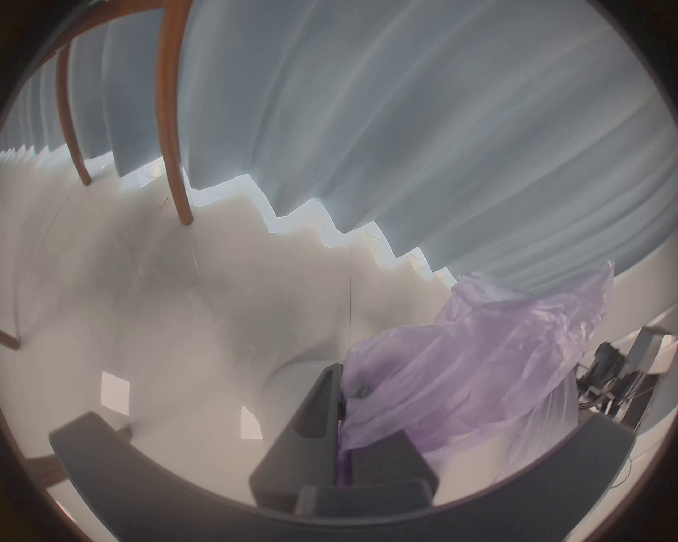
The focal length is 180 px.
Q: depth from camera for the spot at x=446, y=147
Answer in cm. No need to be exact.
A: The depth is 24 centimeters.
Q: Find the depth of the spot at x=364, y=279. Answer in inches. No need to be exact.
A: About 20 inches.
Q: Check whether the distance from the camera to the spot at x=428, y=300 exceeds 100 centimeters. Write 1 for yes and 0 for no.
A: 0
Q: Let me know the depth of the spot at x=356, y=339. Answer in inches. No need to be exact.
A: It's about 16 inches away.
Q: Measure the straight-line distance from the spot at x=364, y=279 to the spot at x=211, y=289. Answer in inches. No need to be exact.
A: Around 15 inches.
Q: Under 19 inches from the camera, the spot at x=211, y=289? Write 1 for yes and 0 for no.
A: 1
